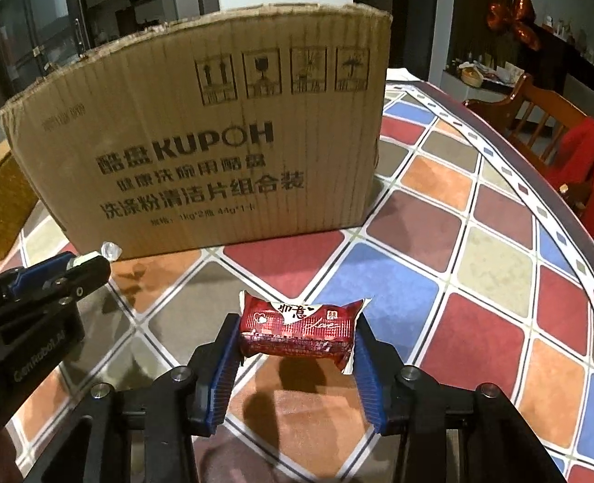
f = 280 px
Between pixel x=272, y=333 and pixel x=267, y=184, the lens is nearest to pixel x=272, y=333.
Measured point to point, pixel x=272, y=333 and the red snack packet located at x=297, y=327 are 0.010 metres apart.
Measured from the camera, the closer of the red snack packet located at x=297, y=327 and pixel x=84, y=345 is the red snack packet located at x=297, y=327.
Along the camera's viewing axis, pixel x=410, y=97 is 0.408 metres out.
Of pixel x=535, y=226 and pixel x=134, y=338, nearest the camera position is pixel x=134, y=338.
A string stretched from pixel x=134, y=338 to pixel x=241, y=159 would measure 0.132 metres.
